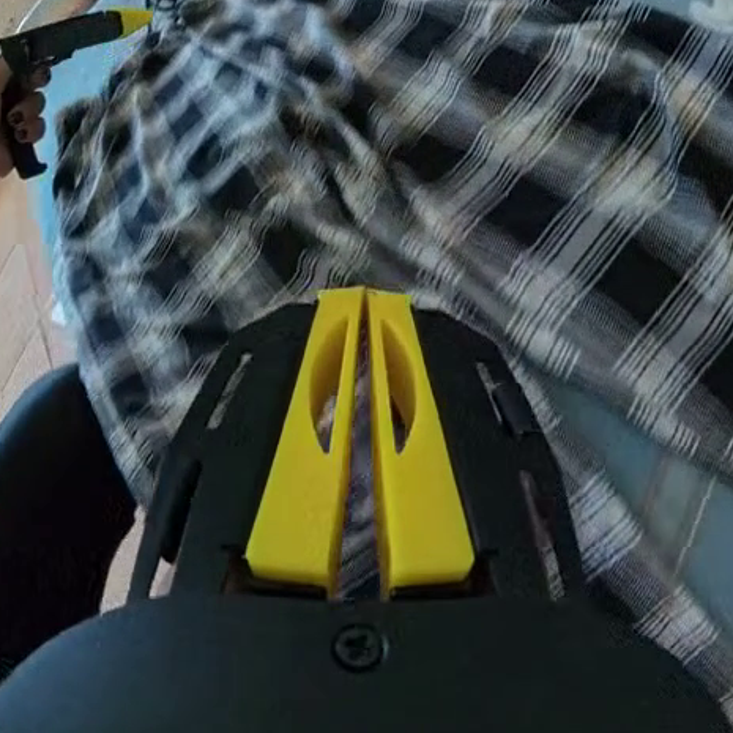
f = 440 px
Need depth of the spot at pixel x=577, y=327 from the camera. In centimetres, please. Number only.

24.4

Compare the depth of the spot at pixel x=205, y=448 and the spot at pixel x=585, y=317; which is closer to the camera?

spot at pixel x=205, y=448

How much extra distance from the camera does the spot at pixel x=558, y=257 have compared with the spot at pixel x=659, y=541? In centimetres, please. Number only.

4.7

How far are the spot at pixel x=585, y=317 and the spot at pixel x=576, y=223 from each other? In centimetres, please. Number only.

6.1

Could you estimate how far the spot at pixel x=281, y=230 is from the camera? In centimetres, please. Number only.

32.5

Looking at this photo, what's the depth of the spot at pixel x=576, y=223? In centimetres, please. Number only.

25.1

